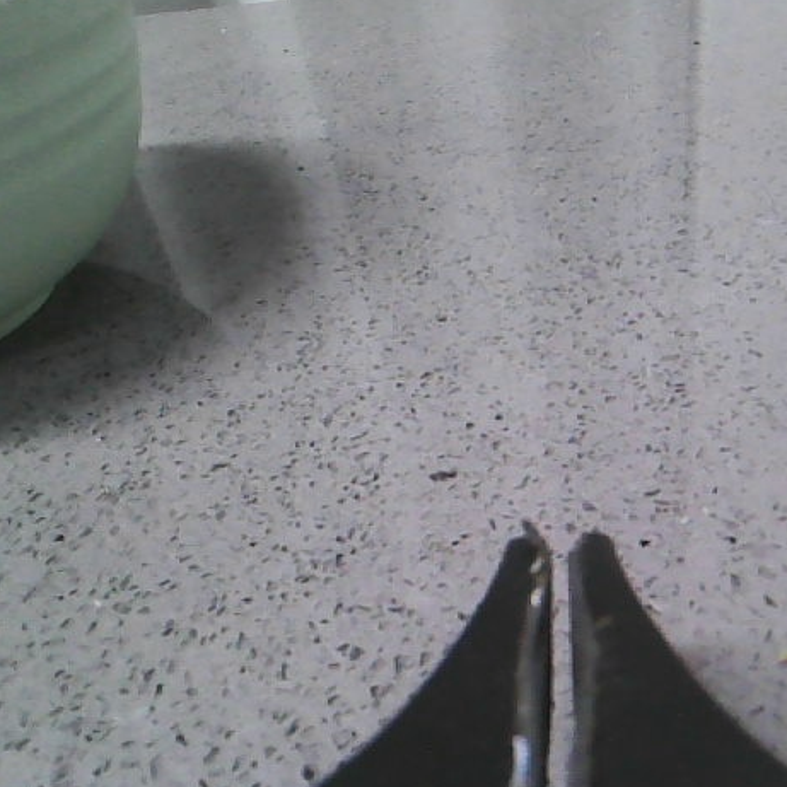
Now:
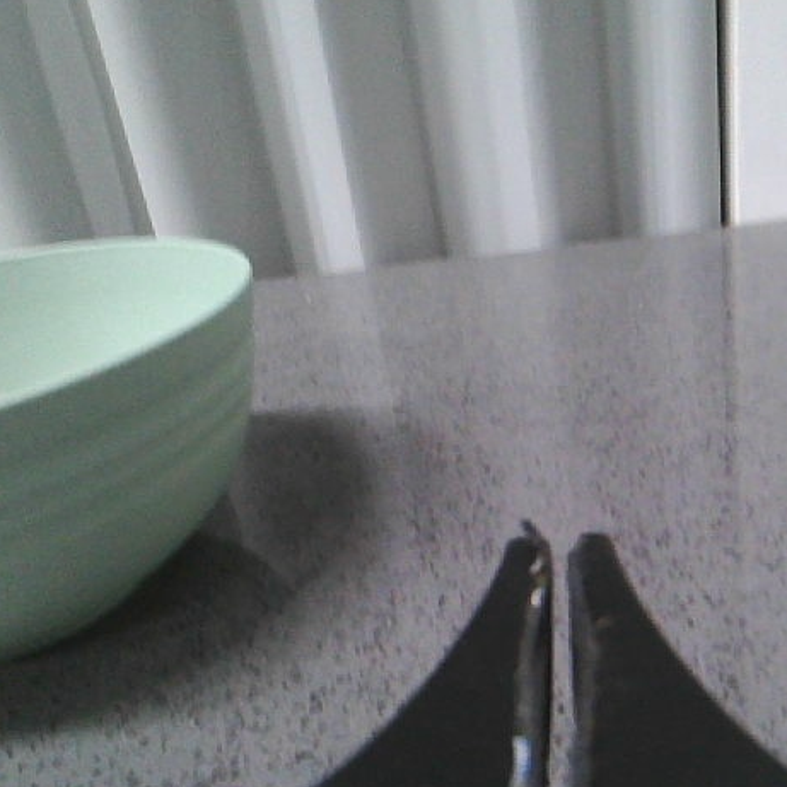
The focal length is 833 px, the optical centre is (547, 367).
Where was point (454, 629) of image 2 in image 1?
[386, 348]
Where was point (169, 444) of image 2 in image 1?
[31, 130]
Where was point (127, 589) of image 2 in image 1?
[14, 307]
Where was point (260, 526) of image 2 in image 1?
[170, 254]
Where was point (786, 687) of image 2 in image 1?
[737, 392]
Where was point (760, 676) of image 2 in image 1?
[710, 384]
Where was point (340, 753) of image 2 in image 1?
[261, 464]
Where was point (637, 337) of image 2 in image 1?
[593, 65]
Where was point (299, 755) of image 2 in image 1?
[216, 466]
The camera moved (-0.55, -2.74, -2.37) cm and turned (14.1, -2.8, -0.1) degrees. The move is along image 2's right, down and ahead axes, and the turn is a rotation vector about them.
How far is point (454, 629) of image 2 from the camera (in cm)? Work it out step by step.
Same point in image 1: (386, 348)
Lens distortion: small
Corrected for the turn = (386, 348) rotated by (-14.1, 2.8, 0.1) degrees = (424, 555)
Shift in y = 555 − 629 = -74 px
Pixels from centre = 555 − 367 = 188 px
Depth = (focal length × move down − pixels from centre × move ahead) / shift = (833 × (-2.74) − 188 × (-2.37)) / (-74) = (-2282.42 − (-445.56)) / (-74) = -1836.86 / (-74) = 24.8 cm
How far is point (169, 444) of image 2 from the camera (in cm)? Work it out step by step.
Same point in image 1: (31, 130)
Lens distortion: small
Corrected for the turn = (31, 130) rotated by (-14.1, 2.8, 0.1) degrees = (104, 344)
Shift in y = 344 − 444 = -100 px
Pixels from centre = 344 − 367 = -23 px
Depth = (focal length × move down − pixels from centre × move ahead) / shift = (833 × (-2.74) − (-23) × (-2.37)) / (-100) = (-2282.42 − 54.51) / (-100) = -2336.93 / (-100) = 23.4 cm
